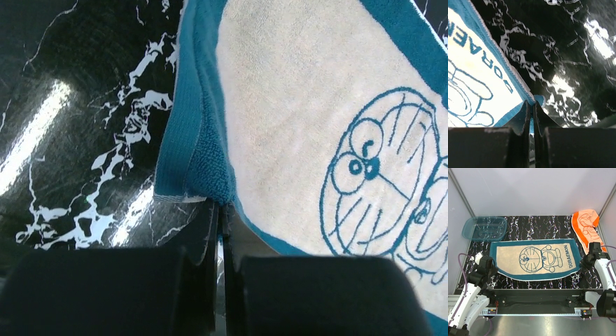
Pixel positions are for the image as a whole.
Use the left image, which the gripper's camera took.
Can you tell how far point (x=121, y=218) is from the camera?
Approx. 9.1 inches
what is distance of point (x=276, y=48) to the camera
Approx. 10.0 inches
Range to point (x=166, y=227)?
Approx. 9.8 inches
